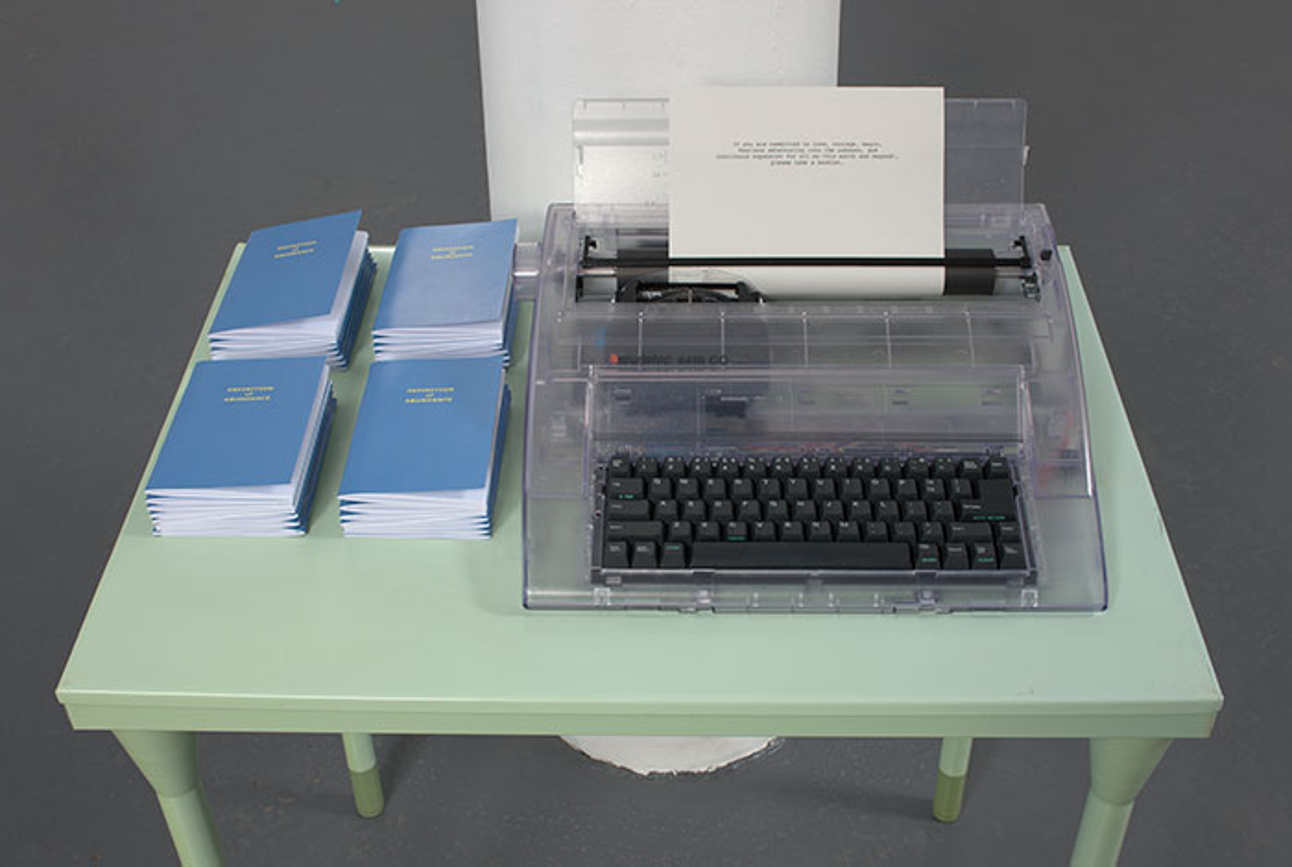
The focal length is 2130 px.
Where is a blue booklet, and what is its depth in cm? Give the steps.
Location: (244, 425)
Endpoints: (148, 480), (327, 379)
Apparent size = √((327 − 148)² + (480 − 379)²) = 206 px
True size ≈ 15.0 cm
Distance = focal length × true size / apparent size = 2130 × 15.0 / 206 = 155.1 cm
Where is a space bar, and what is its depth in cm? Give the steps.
Location: (801, 556)
Endpoints: (691, 554), (909, 556)
Apparent size = √((909 − 691)² + (556 − 554)²) = 218 px
True size ≈ 14.7 cm
Distance = focal length × true size / apparent size = 2130 × 14.7 / 218 = 143.6 cm
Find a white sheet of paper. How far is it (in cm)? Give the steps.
Location: (805, 172)
Endpoints: (669, 172), (942, 168)
Apparent size = √((942 − 669)² + (172 − 168)²) = 273 px
True size ≈ 19.7 cm
Distance = focal length × true size / apparent size = 2130 × 19.7 / 273 = 153.7 cm
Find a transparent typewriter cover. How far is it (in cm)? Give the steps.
Location: (807, 388)
Endpoints: (530, 371), (1084, 404)
Apparent size = √((1084 − 530)² + (404 − 371)²) = 555 px
True size ≈ 39.6 cm
Distance = focal length × true size / apparent size = 2130 × 39.6 / 555 = 152.0 cm
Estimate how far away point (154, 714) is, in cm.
140.3
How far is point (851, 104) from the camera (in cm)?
154.4
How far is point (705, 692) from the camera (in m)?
1.388
